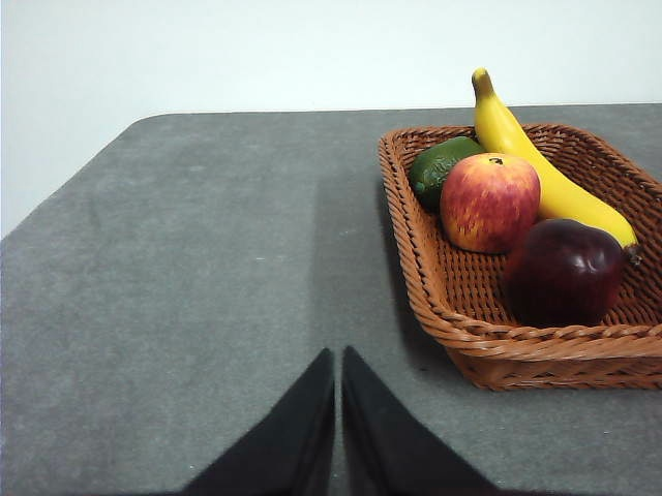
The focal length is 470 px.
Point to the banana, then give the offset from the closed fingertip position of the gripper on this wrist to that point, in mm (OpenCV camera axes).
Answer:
(548, 176), offset (164, -87, 247)

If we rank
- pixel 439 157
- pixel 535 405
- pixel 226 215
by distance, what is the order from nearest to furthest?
pixel 535 405
pixel 439 157
pixel 226 215

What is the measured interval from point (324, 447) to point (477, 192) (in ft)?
0.84

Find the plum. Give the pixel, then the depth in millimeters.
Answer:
[564, 271], 249 millimeters

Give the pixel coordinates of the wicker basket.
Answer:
(433, 299)

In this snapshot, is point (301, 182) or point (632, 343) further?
point (301, 182)

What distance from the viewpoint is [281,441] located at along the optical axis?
79 mm

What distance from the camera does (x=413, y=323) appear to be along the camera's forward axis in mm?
307

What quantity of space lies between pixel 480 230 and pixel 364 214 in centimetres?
12.8

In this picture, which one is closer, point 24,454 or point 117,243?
point 24,454

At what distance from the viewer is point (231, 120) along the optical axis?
67.9 cm

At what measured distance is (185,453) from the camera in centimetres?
23.1

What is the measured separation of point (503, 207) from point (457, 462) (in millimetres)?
270

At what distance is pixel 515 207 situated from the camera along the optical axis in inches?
12.60

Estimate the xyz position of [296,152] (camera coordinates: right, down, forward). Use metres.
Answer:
(-0.052, -0.117, 0.569)

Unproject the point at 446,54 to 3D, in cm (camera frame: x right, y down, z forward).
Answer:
(15.2, -27.7, 67.0)

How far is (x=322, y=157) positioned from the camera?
1.810ft

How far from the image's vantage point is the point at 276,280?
0.35 meters

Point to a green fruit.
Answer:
(441, 169)

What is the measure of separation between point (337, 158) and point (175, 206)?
0.642 ft

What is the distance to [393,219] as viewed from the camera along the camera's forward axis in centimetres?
30.4
